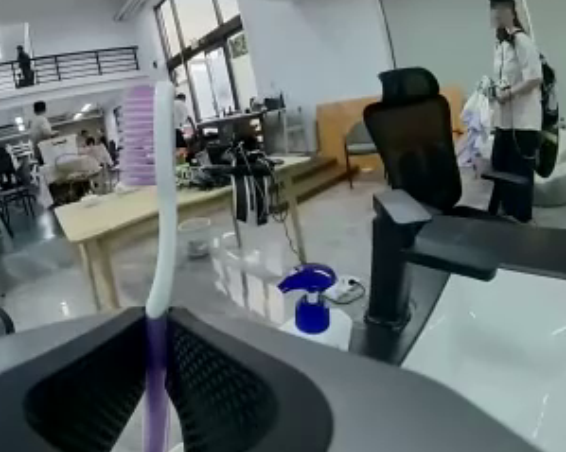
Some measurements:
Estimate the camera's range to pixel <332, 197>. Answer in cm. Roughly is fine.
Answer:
342 cm
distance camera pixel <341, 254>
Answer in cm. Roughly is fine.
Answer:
223 cm
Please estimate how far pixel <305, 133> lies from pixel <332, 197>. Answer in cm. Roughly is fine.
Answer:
174 cm
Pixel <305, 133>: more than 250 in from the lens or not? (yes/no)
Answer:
no
